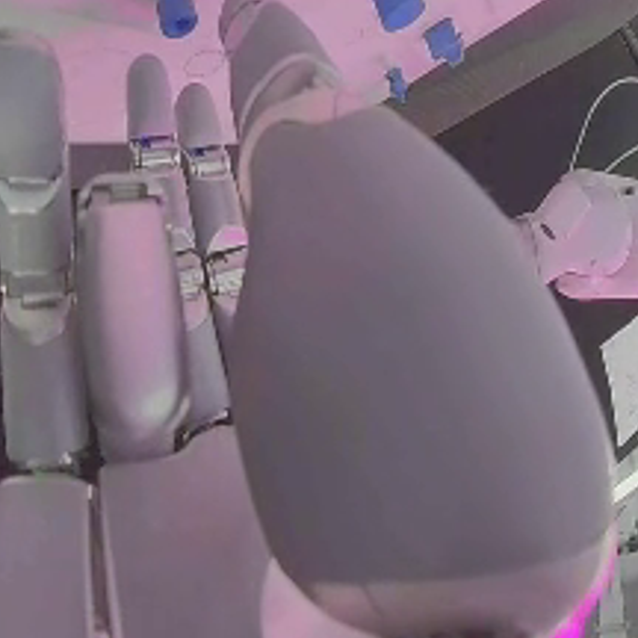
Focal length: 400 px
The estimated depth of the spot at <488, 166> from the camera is 79.7 cm.
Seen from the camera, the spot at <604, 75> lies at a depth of 60.6 cm.
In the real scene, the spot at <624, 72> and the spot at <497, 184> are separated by 33.5 cm, point to point.
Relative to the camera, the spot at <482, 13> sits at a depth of 24.8 cm.
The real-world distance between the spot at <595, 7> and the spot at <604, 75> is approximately 35.4 cm.
